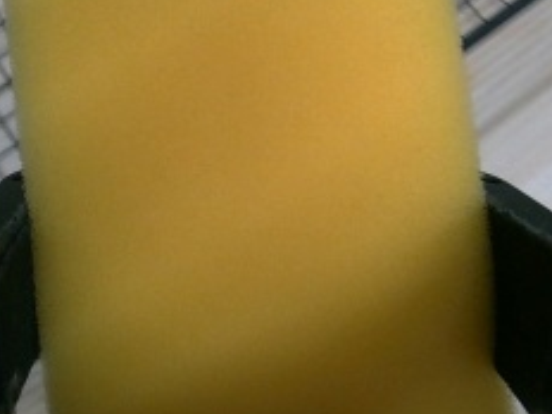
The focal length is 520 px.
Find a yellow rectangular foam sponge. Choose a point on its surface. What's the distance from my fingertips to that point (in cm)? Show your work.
Where the fingertips would meet: at (246, 193), depth ≈ 11.4 cm
Yellow rectangular foam sponge: at (248, 141), depth ≈ 7.4 cm
Forward = object depth − fingertip depth = 7.4 − 11.4 = -4.0 cm
Right of the fingertips ≈ -0.3 cm
Down from the fingertips ≈ -1.0 cm
Total distance = √(forward² + right² + down²) = √((-4.0)² + (-0.3)² + (-1.0)²) = 4.1 cm
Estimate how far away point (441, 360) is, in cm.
7.6
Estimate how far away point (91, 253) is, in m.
0.075
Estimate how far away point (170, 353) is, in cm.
7.4
